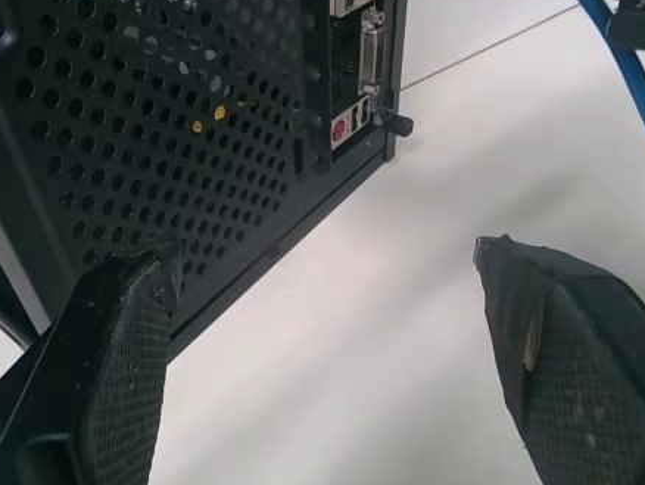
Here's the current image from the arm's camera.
* **the surface at column 309, row 120 distance to camera (centimetres):** 22.0
* **nearest to cam (the surface at column 370, row 36|the surface at column 109, row 114):** surface at column 109, row 114
* **the surface at column 246, row 423 camera depth (centimetres):** 18.8
